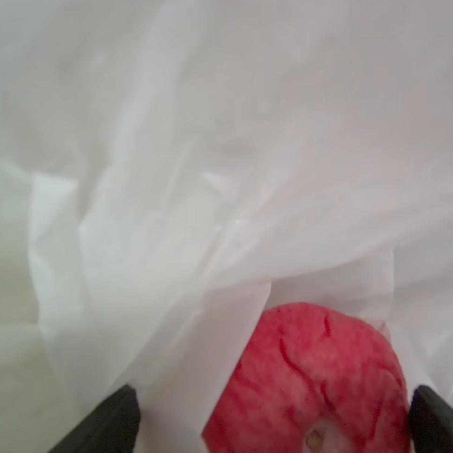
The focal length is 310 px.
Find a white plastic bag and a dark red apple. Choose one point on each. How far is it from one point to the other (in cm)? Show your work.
White plastic bag: pixel (396, 134), depth ~ 15.9 cm
Dark red apple: pixel (307, 432), depth ~ 8.6 cm
Difference in the image plane ~ 11.2 cm
Depth difference = 15.9 - 8.6 = 7.3 cm
Straight-line distance = sqrt(difference in the image plane**2 + depth difference**2) = sqrt(11.2**2 + 7.3**2) = 13.4 cm
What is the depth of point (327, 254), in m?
0.149
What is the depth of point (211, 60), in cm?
17.5
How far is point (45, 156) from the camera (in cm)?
17.0
